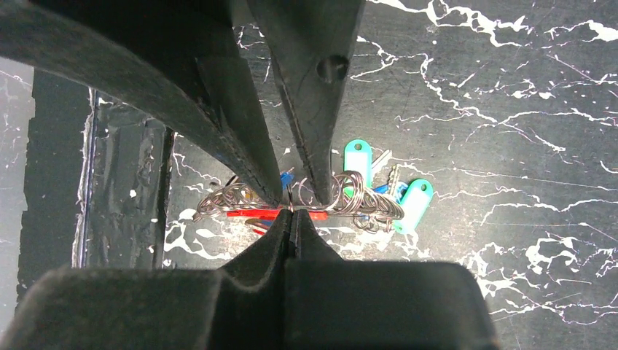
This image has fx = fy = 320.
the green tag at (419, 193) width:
22 millimeters.
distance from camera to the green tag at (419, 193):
261 millimeters.
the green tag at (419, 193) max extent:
49 millimeters.
